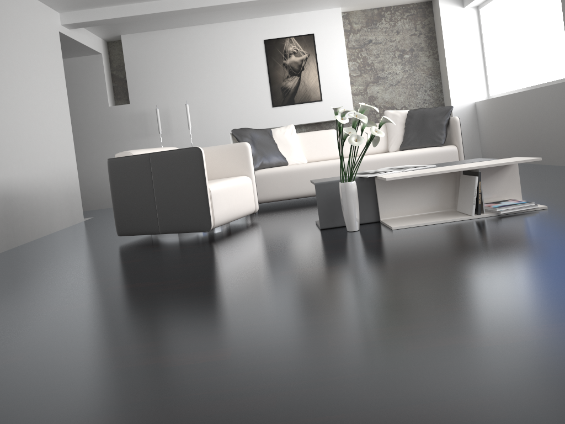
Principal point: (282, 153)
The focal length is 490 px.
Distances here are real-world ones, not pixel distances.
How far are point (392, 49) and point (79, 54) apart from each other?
15.2 ft

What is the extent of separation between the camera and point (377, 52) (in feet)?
24.4

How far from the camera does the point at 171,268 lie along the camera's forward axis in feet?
8.73

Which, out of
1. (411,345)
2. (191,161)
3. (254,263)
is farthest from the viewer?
(191,161)

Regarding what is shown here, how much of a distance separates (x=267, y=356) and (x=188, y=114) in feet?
18.8

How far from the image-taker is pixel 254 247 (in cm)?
295

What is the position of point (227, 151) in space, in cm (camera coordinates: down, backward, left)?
(-2, -414, 47)

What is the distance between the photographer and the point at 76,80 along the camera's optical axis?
281 inches

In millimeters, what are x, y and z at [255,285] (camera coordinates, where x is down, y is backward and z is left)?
(573, -2118, 119)

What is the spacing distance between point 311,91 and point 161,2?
2479 millimetres

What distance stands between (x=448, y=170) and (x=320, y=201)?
0.84m

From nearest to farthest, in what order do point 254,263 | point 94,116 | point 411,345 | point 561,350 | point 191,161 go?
point 561,350, point 411,345, point 254,263, point 191,161, point 94,116

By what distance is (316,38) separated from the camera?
7.16 metres

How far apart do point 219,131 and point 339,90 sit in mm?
1870

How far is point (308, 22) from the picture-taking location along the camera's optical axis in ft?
23.5

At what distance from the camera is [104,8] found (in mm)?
5814

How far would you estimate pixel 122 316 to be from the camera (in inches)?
75.5

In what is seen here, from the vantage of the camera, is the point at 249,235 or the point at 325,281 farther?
the point at 249,235

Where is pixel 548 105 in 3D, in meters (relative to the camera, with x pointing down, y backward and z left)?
(-0.52, -5.27, -2.89)

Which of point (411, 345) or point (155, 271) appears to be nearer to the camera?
point (411, 345)

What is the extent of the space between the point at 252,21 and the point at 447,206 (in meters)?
4.79

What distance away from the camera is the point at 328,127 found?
7457mm

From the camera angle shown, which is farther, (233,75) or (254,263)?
(233,75)
